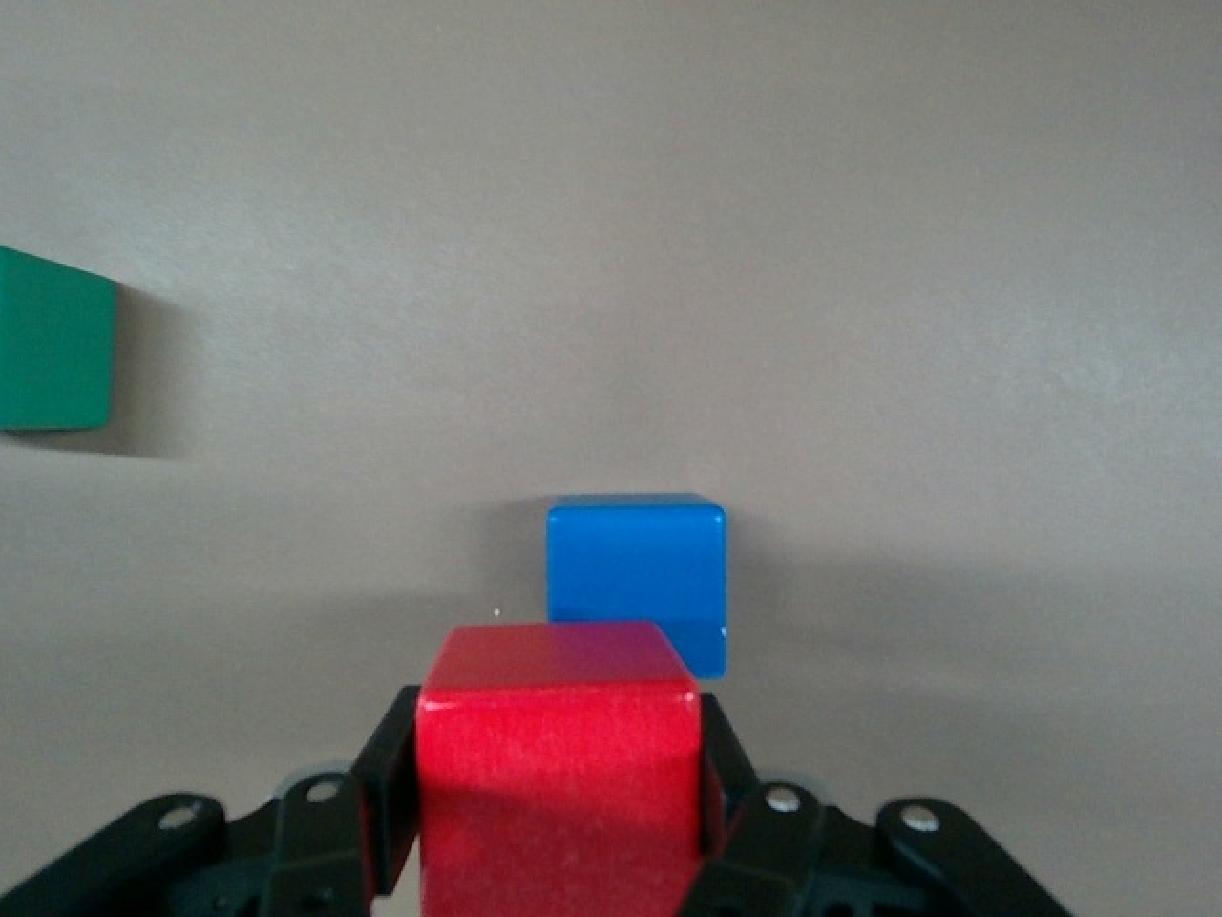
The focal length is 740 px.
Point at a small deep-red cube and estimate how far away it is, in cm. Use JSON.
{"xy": [556, 767], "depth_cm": 13.8}
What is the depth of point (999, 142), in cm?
25.2
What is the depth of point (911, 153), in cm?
25.1
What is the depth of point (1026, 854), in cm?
26.3
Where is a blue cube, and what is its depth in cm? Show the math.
Location: (634, 579)
Edge pixels: (547, 587), (726, 587)
Apparent size = 726 - 547 = 179 px
True size: about 5.1 cm
Depth = focal length * true size / apparent size = 740 * 5.1 / 179 = 21.1 cm
